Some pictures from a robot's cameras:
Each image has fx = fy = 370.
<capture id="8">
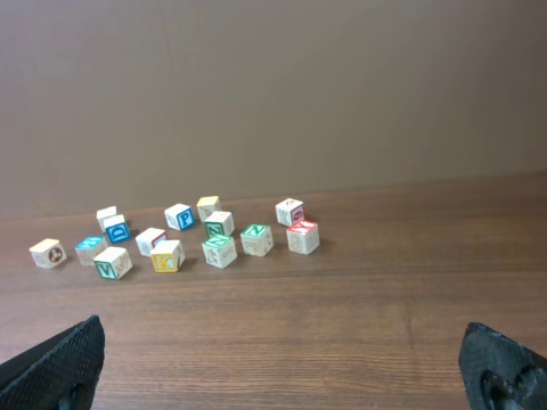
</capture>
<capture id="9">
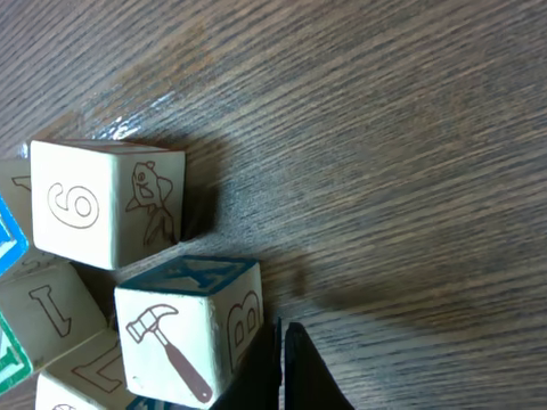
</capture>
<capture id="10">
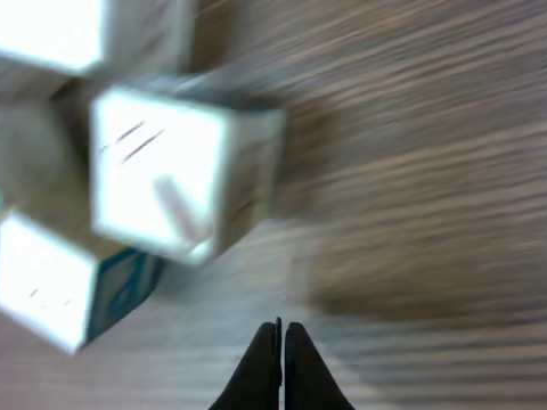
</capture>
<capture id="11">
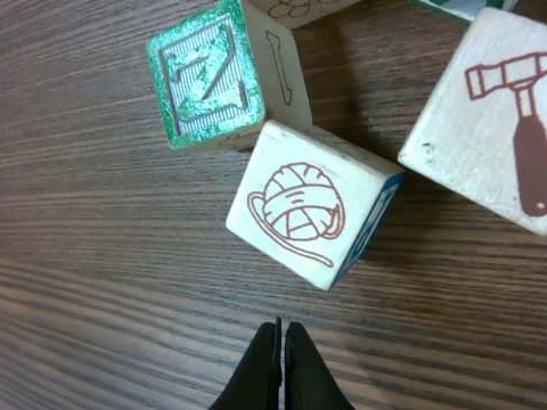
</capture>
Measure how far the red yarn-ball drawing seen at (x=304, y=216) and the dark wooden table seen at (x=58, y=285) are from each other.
5.9 in.

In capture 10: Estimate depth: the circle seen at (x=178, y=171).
2.9 in.

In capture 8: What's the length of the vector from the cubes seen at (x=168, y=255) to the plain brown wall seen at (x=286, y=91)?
11.9 in.

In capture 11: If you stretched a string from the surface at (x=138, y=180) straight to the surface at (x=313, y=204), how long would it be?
3.5 in.

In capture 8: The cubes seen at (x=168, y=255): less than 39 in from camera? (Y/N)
Y.

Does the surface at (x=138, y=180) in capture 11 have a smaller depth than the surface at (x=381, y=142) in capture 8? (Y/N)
Y.

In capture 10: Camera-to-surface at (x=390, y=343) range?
3.9 in.

